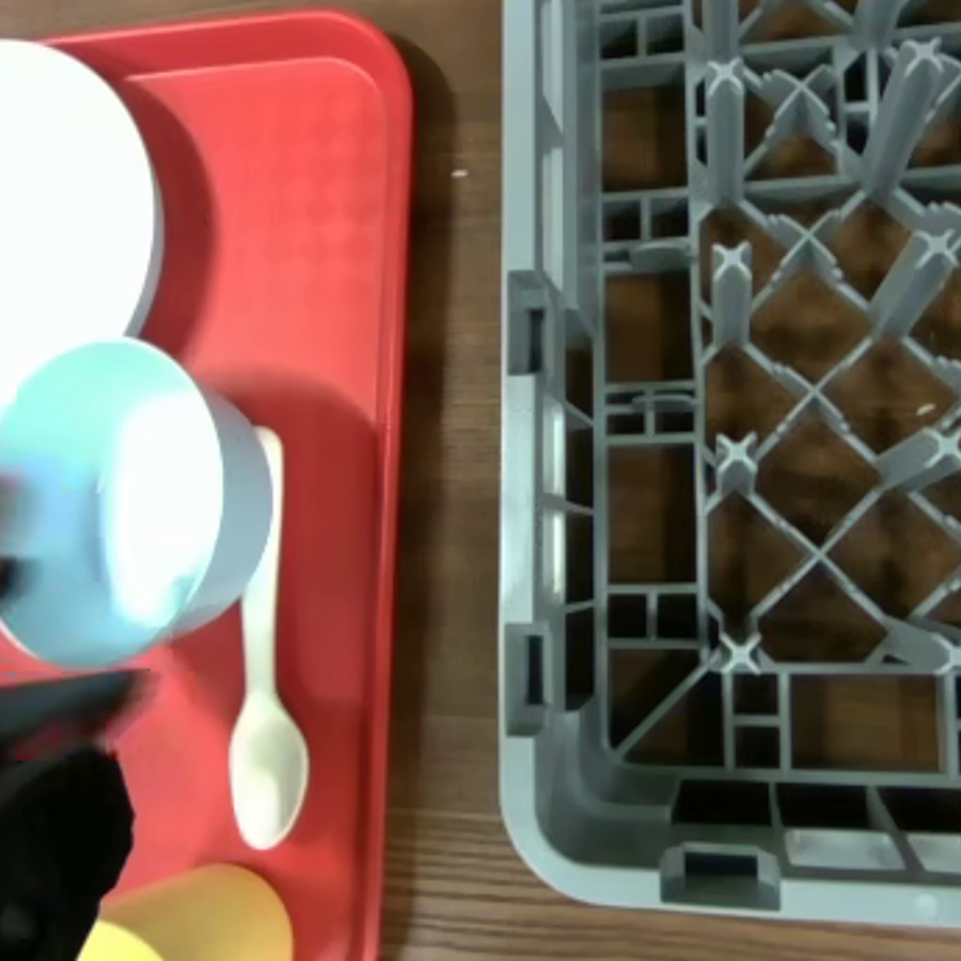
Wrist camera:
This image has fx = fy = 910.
To center on the pale mint bowl near 121,502, the arm must translate left.
The approach depth from the fingertips to the pale mint bowl near 121,502 is about 258 millimetres.
